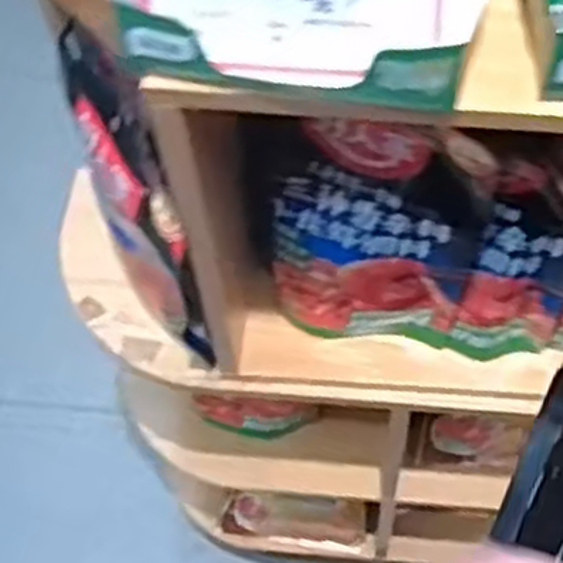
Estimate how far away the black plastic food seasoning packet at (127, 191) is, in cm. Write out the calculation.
Edges: (78, 24), (185, 345)
Real span ~ 24.7 cm
Span in the image = sqrt((185 - 78)**2 + (345 - 24)**2) = 338 px
Focal length ~ 1000 px
Distance = focal length * real span / span in the image = 1000 * 24.7 / 338 = 73.1 cm
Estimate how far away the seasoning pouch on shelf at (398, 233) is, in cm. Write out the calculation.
Edges: (271, 220), (486, 220)
Real span ~ 15.6 cm
Span in the image = 486 - 271 = 215 px
Distance = focal length * real span / span in the image = 1000 * 15.6 / 215 = 72.6 cm
